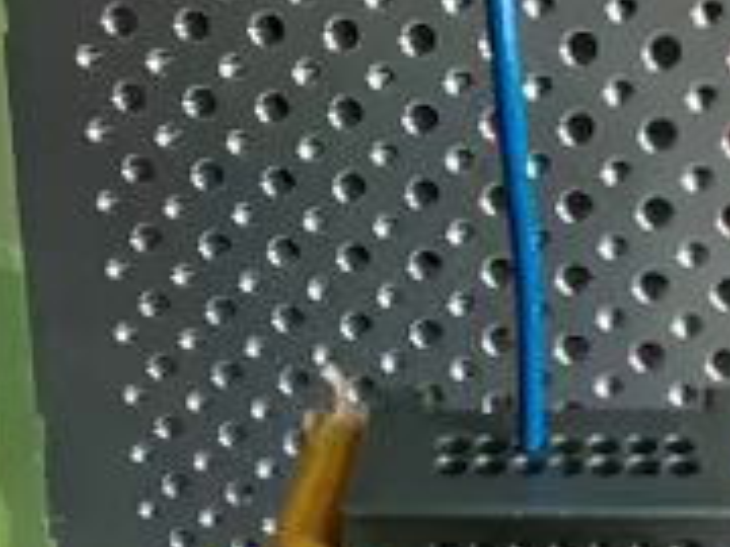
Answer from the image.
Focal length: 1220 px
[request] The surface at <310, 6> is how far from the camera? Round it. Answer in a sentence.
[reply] Measured from the camera, the surface at <310, 6> is 0.31m away.
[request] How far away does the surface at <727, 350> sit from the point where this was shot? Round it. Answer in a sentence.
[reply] In this image, the depth of the surface at <727, 350> is roughly 0.31m.
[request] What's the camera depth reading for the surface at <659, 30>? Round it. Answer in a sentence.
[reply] As far as I can tell, the surface at <659, 30> is 0.28m from the camera.
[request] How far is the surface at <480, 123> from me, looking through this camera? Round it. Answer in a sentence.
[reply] The range from the camera to the surface at <480, 123> is 0.30m.
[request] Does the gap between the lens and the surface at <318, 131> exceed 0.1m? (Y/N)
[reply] Y
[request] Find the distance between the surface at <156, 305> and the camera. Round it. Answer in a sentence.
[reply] Along the camera's viewing axis, the surface at <156, 305> is 0.36m out.
